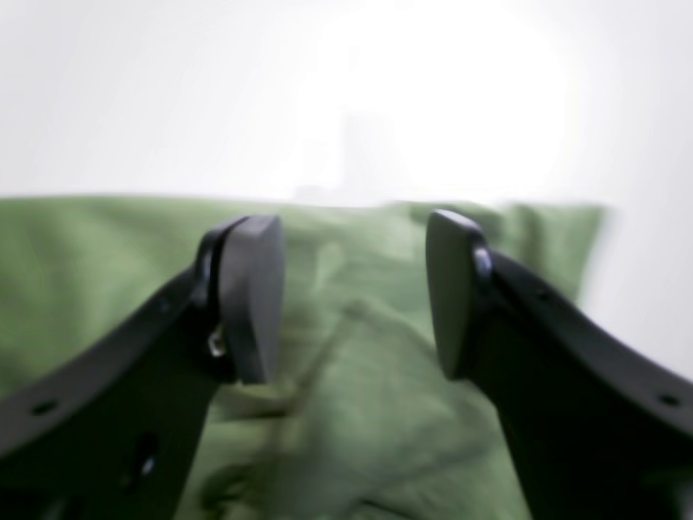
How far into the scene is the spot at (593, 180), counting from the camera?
8.2 inches

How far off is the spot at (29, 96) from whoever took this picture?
6.7 inches

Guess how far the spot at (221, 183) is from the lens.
7.2 inches

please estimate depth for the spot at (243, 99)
7.2 inches

